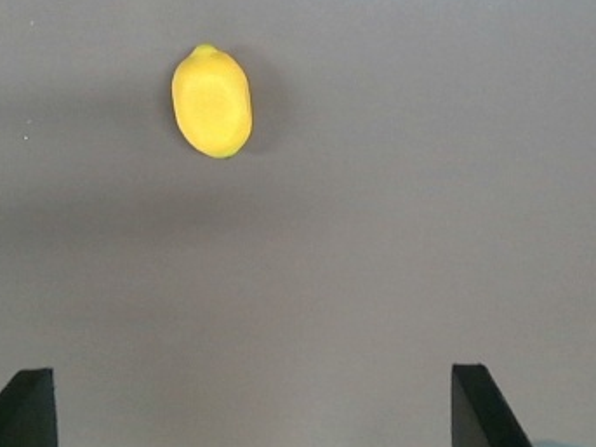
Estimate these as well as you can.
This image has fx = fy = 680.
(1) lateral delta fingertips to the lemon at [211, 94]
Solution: 52mm left, roughly.
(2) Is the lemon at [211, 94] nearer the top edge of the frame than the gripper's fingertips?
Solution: Yes.
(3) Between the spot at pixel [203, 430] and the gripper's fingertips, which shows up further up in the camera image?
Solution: In the camera image, the gripper's fingertips appear further up.
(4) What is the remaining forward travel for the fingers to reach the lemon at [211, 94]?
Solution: The lemon at [211, 94]: 361mm.
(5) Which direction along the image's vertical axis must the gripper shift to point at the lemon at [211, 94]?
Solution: Needs to go up.
